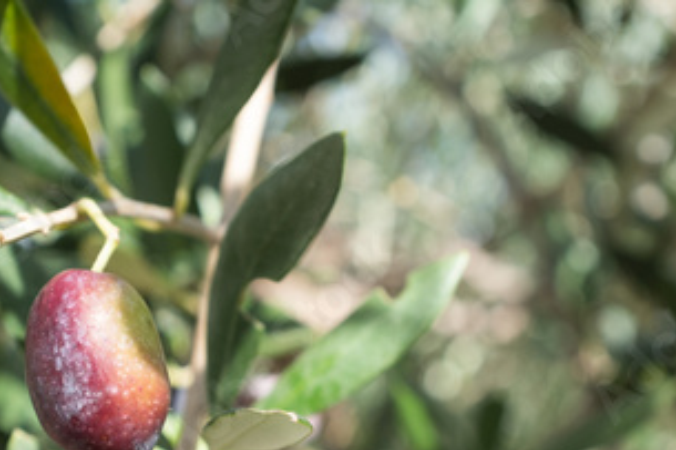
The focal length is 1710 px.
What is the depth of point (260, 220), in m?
0.20
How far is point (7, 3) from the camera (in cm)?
19.2
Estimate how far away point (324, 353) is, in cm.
21.5
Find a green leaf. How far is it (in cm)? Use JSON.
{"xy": [269, 247], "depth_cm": 19.6}
